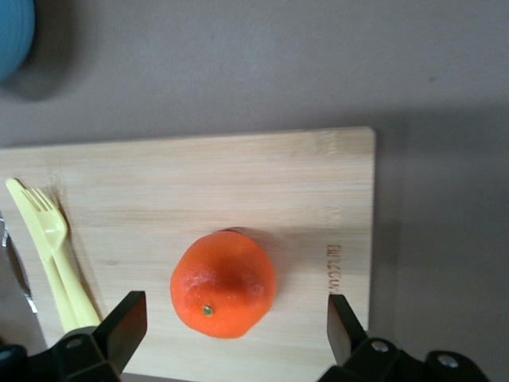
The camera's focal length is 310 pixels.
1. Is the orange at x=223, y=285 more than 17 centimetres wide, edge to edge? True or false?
False.
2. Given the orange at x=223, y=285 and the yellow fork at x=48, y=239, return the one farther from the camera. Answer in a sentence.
Between the orange at x=223, y=285 and the yellow fork at x=48, y=239, the object deeper in the scene is the yellow fork.
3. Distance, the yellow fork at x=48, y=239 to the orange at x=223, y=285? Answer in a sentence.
The real-world distance between the yellow fork at x=48, y=239 and the orange at x=223, y=285 is approximately 7 inches.
